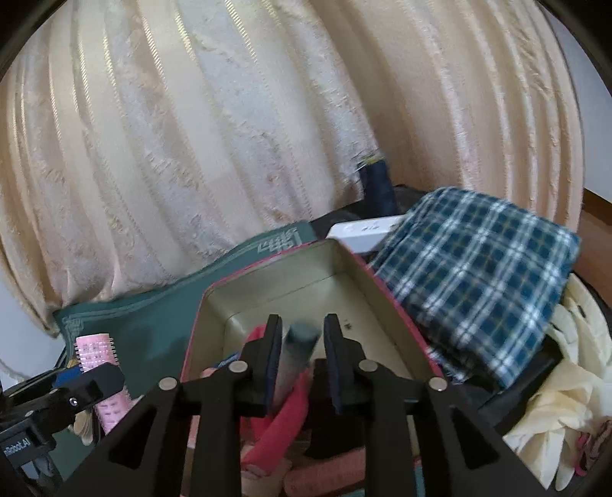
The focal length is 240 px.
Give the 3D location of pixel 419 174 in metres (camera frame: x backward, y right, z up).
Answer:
(-0.397, 0.232, 0.169)

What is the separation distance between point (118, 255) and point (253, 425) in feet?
1.50

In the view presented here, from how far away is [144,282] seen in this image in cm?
42.9

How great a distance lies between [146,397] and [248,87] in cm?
44.7

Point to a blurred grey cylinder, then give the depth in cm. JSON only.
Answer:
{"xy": [296, 355], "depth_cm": 12.1}

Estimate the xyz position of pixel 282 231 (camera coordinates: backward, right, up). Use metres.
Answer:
(-0.446, -0.035, 0.055)

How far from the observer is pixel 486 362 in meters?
0.11

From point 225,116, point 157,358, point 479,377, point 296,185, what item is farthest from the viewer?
point 296,185

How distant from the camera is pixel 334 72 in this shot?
31.2 cm

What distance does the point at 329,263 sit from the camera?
0.29 metres

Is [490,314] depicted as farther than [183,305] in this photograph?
No

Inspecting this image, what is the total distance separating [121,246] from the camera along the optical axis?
1.198ft

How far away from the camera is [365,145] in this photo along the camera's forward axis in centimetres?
40.9

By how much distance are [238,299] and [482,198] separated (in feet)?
1.01

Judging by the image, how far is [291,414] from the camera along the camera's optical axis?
11.7cm

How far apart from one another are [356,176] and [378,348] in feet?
1.15

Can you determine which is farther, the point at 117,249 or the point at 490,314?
the point at 117,249

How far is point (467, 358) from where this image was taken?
0.13 m
